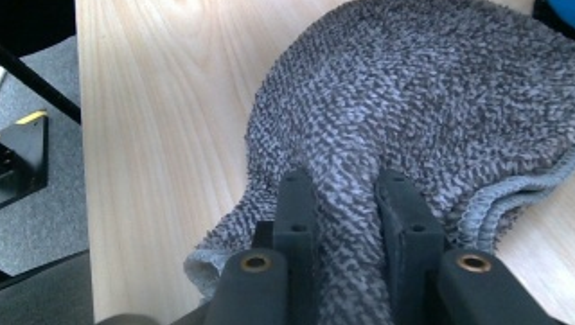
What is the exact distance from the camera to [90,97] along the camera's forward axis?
0.22 metres

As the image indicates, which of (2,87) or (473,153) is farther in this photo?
(2,87)

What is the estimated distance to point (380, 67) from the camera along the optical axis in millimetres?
116

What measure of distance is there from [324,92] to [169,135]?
0.10 m

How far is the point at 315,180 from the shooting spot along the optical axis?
9.4cm

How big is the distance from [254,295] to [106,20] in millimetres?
260

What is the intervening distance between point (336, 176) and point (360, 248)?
0.061 feet

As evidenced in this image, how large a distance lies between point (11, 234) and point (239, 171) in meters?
1.31

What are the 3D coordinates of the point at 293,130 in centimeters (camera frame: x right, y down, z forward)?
(0.2, -0.9, 11.5)

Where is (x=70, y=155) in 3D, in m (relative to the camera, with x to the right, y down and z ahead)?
(-0.697, -0.022, 1.297)

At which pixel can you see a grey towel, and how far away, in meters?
(430, 97), 0.108 meters

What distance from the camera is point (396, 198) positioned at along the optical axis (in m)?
0.08

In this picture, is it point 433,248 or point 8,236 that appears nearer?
point 433,248

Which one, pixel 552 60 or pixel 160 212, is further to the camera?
pixel 160 212

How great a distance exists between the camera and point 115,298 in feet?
0.49

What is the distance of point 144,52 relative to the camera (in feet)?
0.76

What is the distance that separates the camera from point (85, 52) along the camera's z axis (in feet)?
0.82

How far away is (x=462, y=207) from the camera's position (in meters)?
0.09
